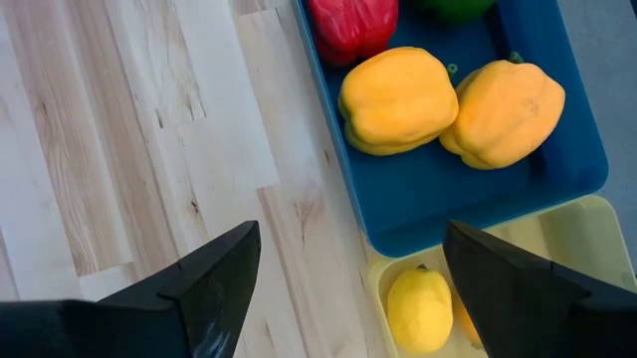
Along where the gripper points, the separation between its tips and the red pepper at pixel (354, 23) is 6 inches.
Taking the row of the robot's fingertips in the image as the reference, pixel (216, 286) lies below it.
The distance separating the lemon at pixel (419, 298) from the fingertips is 6 inches.
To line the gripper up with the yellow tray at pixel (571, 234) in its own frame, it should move 8 inches to the right and 3 inches down.
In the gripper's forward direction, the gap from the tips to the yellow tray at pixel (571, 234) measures 6 inches.
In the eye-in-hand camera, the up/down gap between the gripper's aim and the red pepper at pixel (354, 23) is 3 inches up.
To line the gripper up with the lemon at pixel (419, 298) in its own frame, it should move 2 inches to the right and 4 inches down.
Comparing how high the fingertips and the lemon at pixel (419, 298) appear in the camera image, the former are higher.
